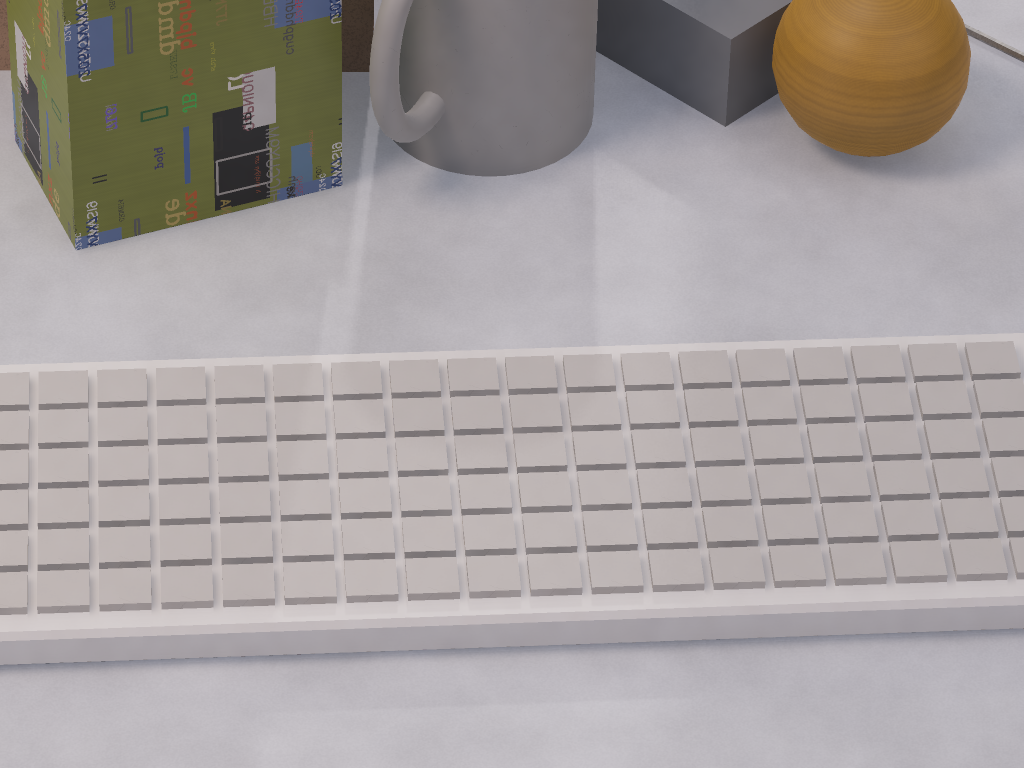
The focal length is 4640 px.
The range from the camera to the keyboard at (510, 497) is 4.8 feet.
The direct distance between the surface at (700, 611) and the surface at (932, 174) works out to 0.8 feet.
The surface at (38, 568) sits 4.7 feet from the camera.
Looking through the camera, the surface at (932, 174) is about 5.3 feet away.
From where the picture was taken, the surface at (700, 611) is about 4.7 feet away.
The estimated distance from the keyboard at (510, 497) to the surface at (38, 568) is 0.5 feet.
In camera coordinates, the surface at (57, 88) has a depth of 5.1 feet.
